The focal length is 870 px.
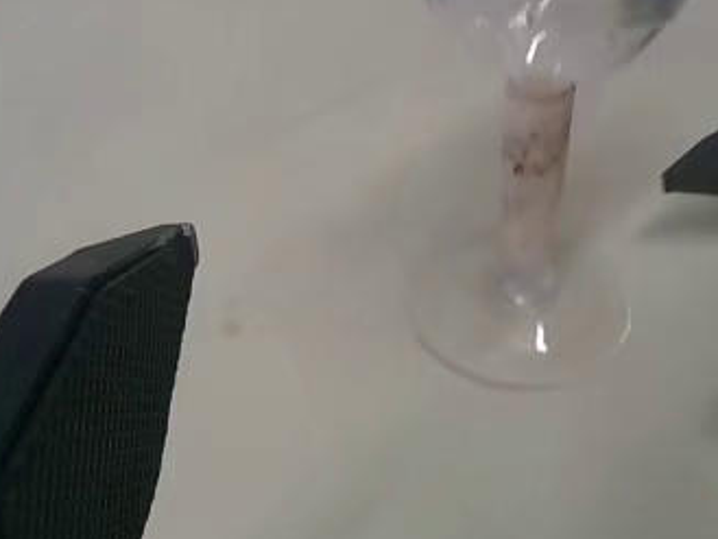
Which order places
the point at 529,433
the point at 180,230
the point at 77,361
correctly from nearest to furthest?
1. the point at 77,361
2. the point at 180,230
3. the point at 529,433

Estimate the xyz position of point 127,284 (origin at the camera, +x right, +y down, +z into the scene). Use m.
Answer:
(-0.022, 0.001, 0.084)

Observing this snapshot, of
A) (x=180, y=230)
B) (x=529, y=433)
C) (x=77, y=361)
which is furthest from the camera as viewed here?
(x=529, y=433)

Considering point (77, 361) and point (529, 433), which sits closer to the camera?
point (77, 361)

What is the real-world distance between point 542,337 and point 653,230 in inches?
2.47

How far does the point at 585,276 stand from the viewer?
0.27 metres

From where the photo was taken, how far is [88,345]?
74 millimetres

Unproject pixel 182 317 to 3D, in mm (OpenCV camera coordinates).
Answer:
(-20, 5, 101)

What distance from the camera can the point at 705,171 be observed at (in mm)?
263

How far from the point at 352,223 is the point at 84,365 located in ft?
0.73

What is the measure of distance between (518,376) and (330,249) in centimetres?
7.8

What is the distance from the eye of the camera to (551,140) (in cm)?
20.8

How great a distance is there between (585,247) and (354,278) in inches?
3.02

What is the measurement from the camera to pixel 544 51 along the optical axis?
6.79 inches

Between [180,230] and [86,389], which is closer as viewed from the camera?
[86,389]

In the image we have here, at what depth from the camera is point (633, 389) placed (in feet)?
0.78

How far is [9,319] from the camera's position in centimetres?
7.5

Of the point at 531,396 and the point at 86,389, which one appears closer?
the point at 86,389

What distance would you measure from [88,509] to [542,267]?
0.20 m

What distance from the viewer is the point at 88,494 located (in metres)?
0.07

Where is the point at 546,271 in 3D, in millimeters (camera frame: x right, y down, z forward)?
(58, 0, 260)

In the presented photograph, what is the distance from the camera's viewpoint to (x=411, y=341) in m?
0.26

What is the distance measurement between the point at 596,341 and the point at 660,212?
0.07 metres
